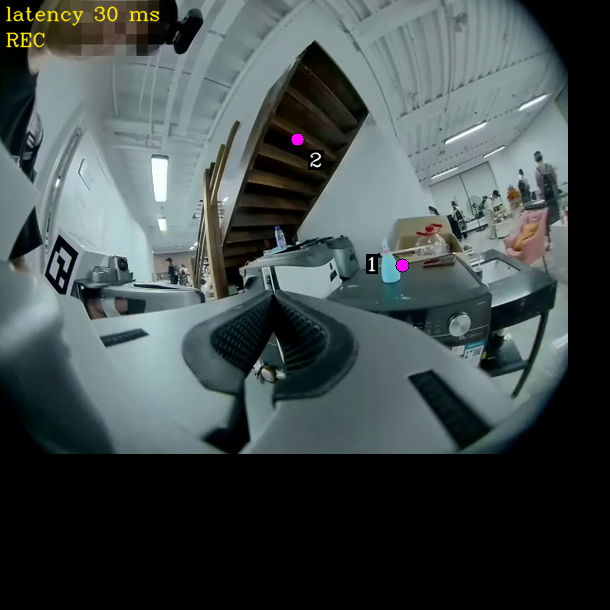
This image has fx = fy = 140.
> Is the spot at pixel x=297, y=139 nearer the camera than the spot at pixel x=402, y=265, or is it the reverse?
The spot at pixel x=402, y=265
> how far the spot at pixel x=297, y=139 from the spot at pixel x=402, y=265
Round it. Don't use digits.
One hundred thirty-eight centimetres
